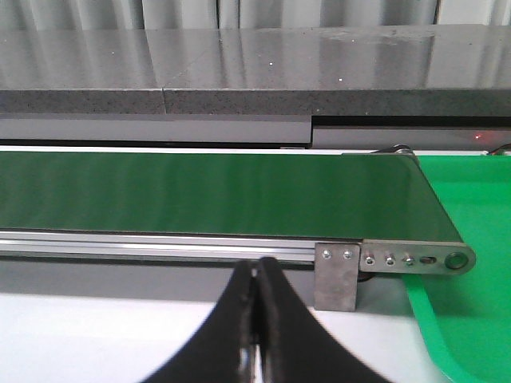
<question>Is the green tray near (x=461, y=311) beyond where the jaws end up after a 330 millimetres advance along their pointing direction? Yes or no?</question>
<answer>No.</answer>
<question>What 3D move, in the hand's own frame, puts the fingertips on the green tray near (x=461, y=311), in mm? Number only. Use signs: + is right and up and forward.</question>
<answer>(166, -141, 169)</answer>
